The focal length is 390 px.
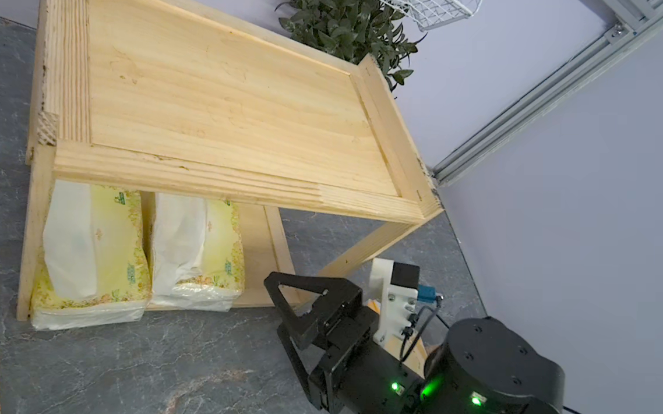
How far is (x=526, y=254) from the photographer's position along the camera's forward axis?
2.776 feet

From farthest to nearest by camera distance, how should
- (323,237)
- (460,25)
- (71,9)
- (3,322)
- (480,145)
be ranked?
1. (480,145)
2. (460,25)
3. (323,237)
4. (3,322)
5. (71,9)

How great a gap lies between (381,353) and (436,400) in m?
0.06

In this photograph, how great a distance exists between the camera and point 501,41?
0.78 metres

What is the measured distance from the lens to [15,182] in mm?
348

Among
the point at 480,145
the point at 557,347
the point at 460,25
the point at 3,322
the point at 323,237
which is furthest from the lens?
the point at 480,145

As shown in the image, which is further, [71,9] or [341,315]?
[341,315]

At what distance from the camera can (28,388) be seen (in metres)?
0.28

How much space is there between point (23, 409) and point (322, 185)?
29.7cm

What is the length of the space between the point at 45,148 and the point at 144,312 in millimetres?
245

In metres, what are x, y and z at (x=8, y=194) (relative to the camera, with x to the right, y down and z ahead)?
(-0.323, -0.013, 0.338)

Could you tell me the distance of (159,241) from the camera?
350mm

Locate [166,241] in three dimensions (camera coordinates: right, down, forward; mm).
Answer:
(-160, 31, 355)

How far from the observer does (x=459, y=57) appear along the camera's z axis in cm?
77.7

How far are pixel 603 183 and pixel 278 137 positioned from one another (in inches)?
27.40

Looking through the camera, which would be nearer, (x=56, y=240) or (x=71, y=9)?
(x=71, y=9)

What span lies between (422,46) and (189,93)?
0.55 metres

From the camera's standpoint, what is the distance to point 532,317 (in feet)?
2.66

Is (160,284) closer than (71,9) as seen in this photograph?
No

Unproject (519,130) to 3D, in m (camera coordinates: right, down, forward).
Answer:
(0.370, -0.143, 0.922)

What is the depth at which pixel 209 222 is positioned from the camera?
39.6 centimetres

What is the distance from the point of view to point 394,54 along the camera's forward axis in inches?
22.03
